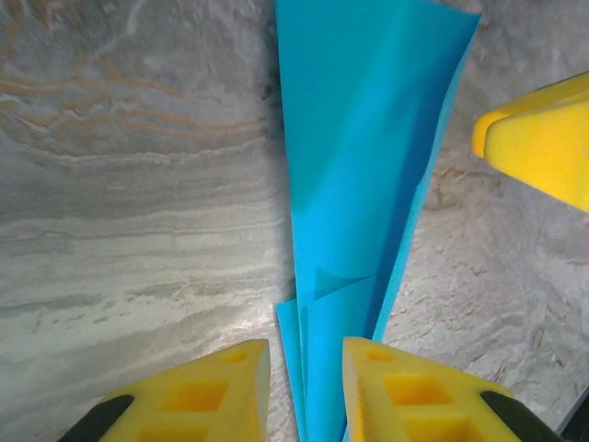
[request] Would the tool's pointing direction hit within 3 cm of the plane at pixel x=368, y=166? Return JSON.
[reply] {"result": false}
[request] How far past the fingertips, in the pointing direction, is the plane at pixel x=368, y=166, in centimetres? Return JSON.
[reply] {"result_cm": 5.2}
